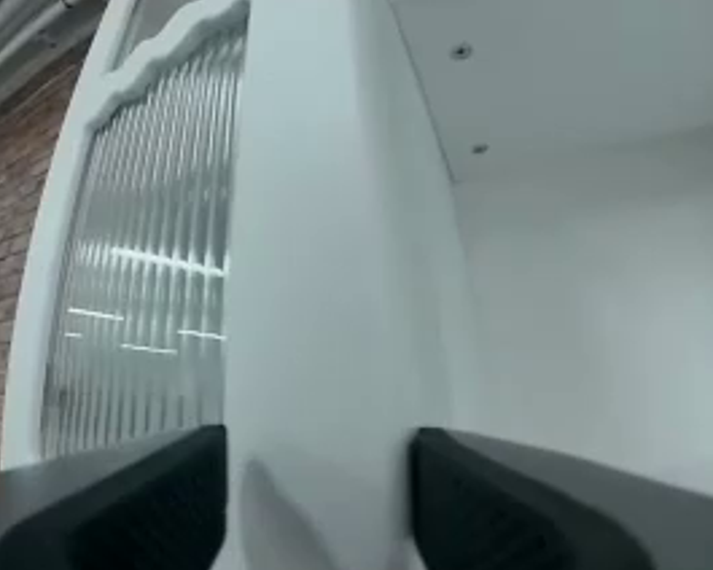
The distance from the camera to the door at x=267, y=256 is 122 mm.
The depth of pixel x=299, y=221 is 121 mm.
The range from the camera to pixel x=152, y=533 is 67 mm.
Measured from the camera, pixel x=657, y=278 sits behind pixel x=117, y=119 by 71 mm.
Out of pixel x=547, y=439 and pixel x=22, y=173, the one further from the camera is pixel x=22, y=173.
